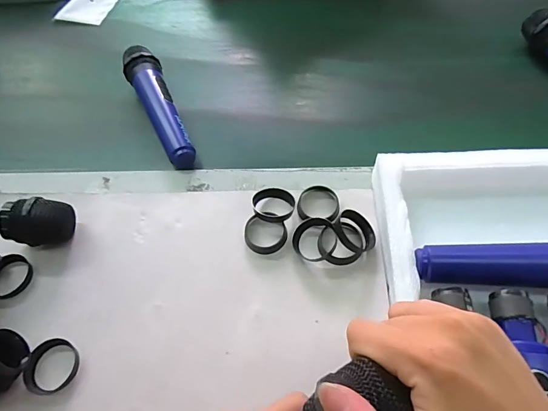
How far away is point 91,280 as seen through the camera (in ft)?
1.23

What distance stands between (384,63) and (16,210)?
0.52m

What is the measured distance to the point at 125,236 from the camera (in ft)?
1.30

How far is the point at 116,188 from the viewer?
434 mm

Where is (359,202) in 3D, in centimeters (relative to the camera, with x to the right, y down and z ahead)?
(8.8, -0.3, 39.4)

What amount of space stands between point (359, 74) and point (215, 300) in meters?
0.42

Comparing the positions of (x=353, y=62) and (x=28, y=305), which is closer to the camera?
(x=28, y=305)

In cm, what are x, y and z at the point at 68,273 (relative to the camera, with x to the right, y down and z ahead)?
(-20.5, 6.8, 38.3)

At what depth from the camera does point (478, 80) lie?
1.785 ft

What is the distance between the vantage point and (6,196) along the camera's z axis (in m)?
0.45

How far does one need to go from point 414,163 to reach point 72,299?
1.156 ft

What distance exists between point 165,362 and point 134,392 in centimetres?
3.3

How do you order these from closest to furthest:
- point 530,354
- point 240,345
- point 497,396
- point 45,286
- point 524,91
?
point 497,396 → point 530,354 → point 240,345 → point 45,286 → point 524,91

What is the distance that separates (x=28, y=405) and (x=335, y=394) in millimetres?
286

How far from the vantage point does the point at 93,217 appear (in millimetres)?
411

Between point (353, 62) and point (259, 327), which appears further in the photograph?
point (353, 62)

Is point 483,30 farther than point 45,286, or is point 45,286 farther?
point 483,30

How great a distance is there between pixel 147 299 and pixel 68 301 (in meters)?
0.08

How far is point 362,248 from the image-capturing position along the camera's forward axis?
36.7 cm

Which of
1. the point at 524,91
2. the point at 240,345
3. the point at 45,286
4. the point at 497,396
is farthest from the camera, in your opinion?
the point at 524,91

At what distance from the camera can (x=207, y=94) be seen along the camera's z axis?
538mm

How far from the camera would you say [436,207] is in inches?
14.31

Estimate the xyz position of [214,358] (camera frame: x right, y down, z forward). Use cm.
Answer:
(-5.1, 13.3, 33.2)
